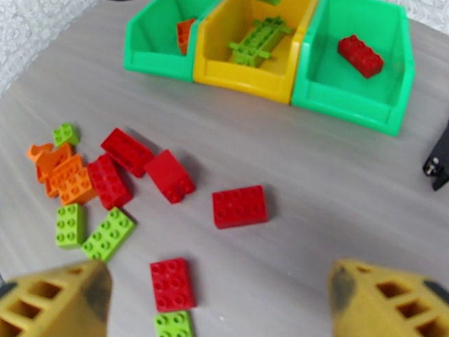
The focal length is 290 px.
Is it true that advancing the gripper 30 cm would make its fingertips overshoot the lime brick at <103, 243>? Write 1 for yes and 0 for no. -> 1
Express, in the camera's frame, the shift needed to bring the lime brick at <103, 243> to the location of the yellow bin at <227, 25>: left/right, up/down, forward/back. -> 12.9 cm right; 25.6 cm up; 10.0 cm forward.
